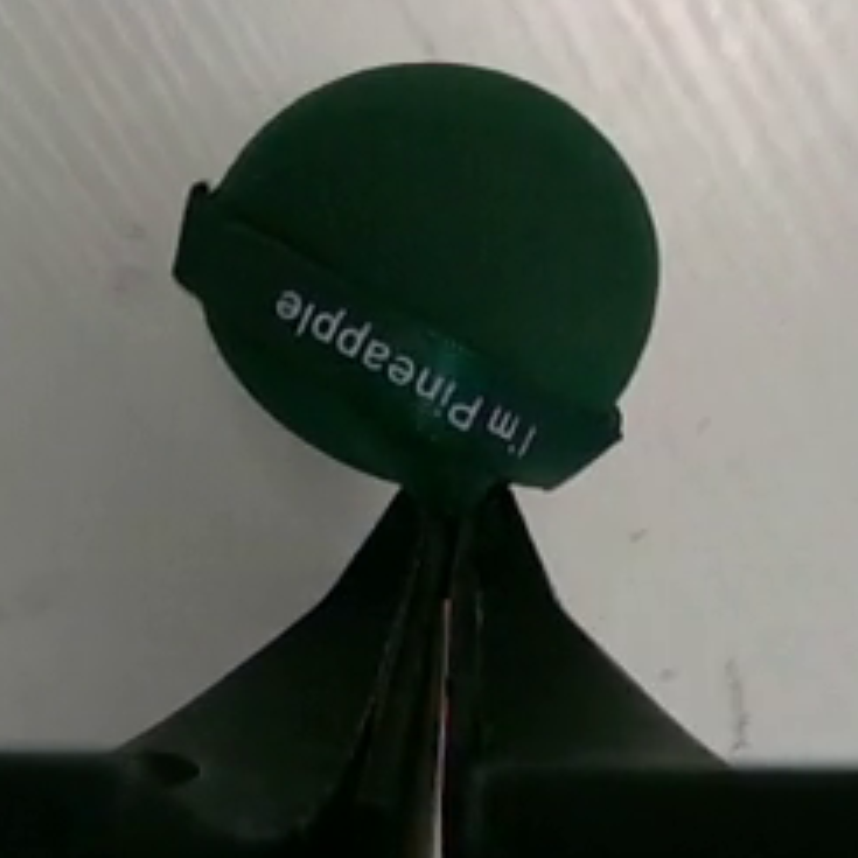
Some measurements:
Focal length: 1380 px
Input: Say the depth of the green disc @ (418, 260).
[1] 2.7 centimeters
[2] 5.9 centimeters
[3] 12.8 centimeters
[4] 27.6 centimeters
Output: 3
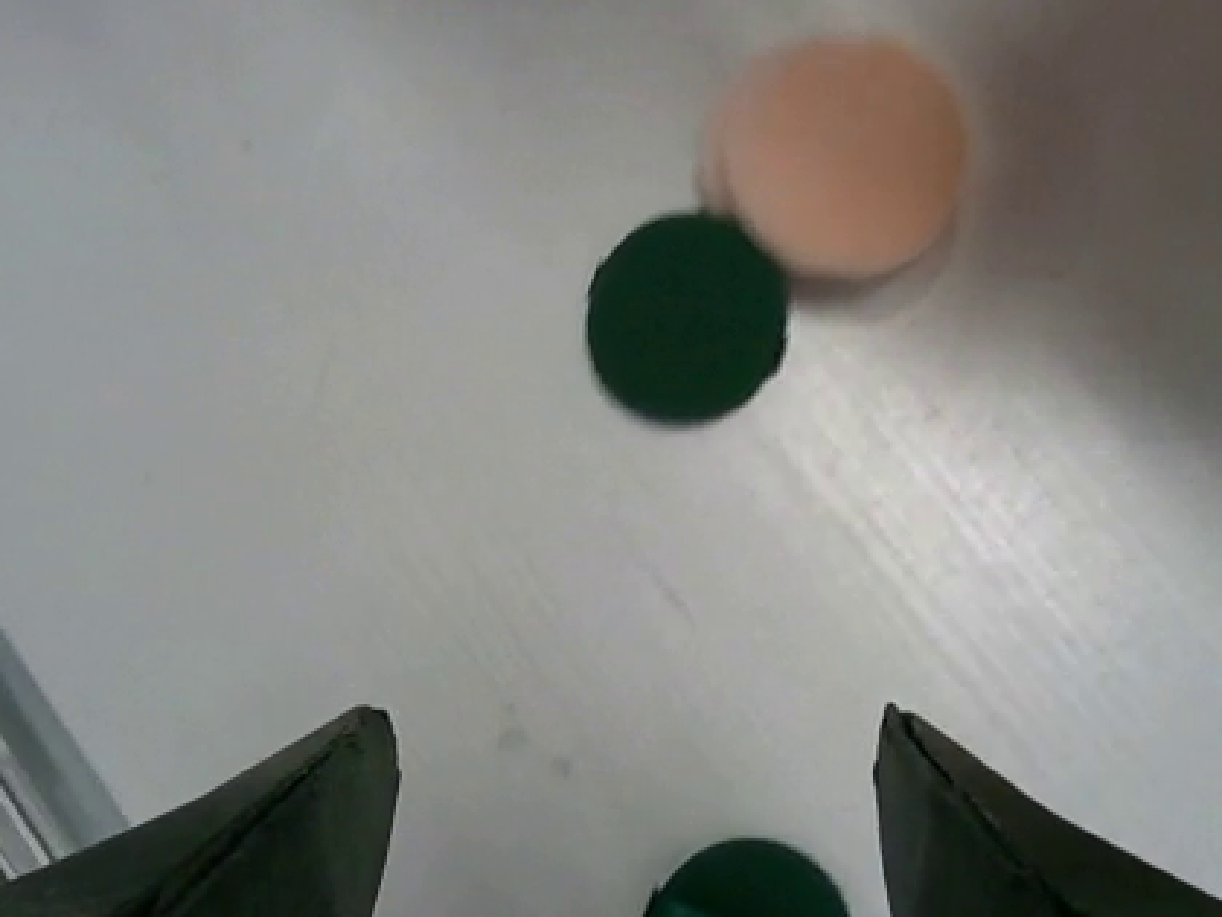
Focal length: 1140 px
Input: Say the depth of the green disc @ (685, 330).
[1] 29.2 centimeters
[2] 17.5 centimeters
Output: 1
